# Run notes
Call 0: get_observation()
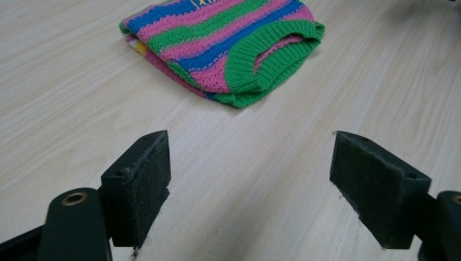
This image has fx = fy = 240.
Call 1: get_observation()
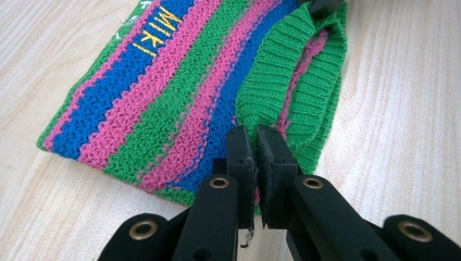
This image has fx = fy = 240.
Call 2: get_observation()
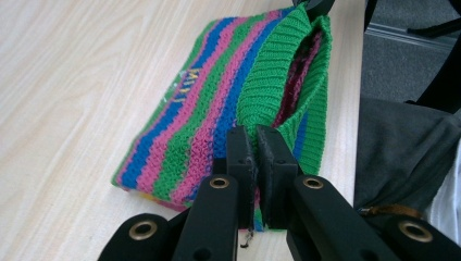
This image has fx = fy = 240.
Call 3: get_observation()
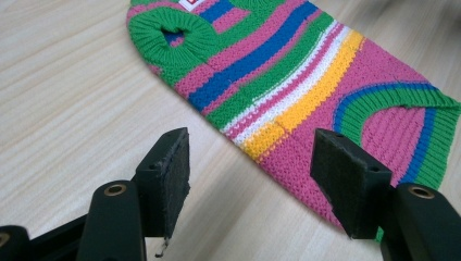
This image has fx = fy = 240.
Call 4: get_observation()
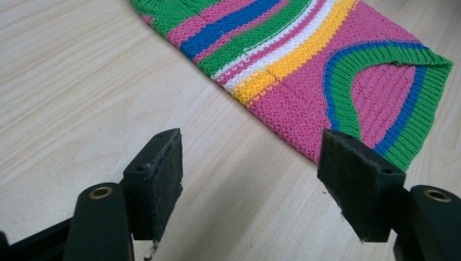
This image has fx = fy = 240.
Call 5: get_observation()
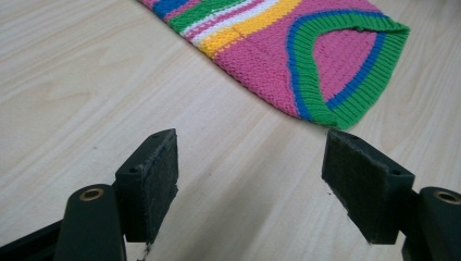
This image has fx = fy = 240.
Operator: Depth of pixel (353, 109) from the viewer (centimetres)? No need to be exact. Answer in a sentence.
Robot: From the lens, pixel (353, 109) is about 16 cm away.
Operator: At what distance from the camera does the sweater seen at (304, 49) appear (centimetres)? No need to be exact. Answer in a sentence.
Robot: The depth of the sweater seen at (304, 49) is 18 cm.
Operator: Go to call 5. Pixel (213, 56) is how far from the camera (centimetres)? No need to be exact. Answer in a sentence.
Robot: From where the picture was taken, pixel (213, 56) is about 16 cm away.
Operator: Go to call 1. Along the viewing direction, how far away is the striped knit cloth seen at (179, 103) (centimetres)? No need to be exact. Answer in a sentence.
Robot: The distance between the camera and the striped knit cloth seen at (179, 103) comes out to 10 cm.
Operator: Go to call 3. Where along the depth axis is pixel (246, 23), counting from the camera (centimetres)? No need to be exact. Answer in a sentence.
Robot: The distance between the lens and pixel (246, 23) is 21 cm.
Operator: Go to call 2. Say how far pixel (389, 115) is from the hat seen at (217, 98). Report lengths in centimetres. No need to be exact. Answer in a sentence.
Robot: The real-world distance between pixel (389, 115) and the hat seen at (217, 98) is approximately 29 cm.
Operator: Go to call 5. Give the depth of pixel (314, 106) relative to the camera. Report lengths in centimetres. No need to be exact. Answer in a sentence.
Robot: The depth of pixel (314, 106) is 16 cm.
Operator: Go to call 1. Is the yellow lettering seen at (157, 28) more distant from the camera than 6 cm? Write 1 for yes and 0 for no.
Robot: 1
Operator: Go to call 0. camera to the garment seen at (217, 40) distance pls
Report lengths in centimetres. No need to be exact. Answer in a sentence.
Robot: The camera depth at the garment seen at (217, 40) is 20 cm.
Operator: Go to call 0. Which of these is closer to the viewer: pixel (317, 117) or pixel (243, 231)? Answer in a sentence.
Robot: In the comparison between pixel (317, 117) and pixel (243, 231), the closer to the camera is pixel (243, 231).
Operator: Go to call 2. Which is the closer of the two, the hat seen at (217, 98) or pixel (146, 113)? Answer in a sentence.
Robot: Between the hat seen at (217, 98) and pixel (146, 113), the lens is nearest to the hat seen at (217, 98).
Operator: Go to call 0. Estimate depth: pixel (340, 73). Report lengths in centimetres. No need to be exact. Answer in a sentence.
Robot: The z-distance from the camera to pixel (340, 73) is 21 cm.
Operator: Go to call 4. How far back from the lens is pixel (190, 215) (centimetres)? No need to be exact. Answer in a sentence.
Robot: In camera coordinates, pixel (190, 215) has a depth of 12 cm.
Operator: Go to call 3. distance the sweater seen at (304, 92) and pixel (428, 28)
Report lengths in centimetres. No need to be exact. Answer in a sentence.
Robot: Measured point to point, the sweater seen at (304, 92) and pixel (428, 28) are 19 cm apart.
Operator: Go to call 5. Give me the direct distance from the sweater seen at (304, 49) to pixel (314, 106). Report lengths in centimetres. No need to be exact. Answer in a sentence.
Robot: From the sweater seen at (304, 49) to pixel (314, 106) it is 5 cm.
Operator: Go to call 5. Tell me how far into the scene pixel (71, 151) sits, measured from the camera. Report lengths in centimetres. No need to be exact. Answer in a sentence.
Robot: The distance between the camera and pixel (71, 151) comes out to 12 cm.
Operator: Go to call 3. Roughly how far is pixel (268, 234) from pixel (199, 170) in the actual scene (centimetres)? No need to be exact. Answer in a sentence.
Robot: The 3D distance between pixel (268, 234) and pixel (199, 170) comes to 6 cm.
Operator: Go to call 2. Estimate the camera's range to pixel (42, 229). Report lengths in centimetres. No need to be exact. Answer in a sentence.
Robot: The distance between the camera and pixel (42, 229) comes out to 16 cm.
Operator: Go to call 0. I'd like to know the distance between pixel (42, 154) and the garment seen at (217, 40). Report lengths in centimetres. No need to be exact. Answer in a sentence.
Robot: A string stretched from pixel (42, 154) to the garment seen at (217, 40) would measure 15 cm.
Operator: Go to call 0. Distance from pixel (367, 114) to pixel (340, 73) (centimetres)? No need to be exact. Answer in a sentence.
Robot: A straight line from pixel (340, 73) to pixel (367, 114) would be 5 cm long.
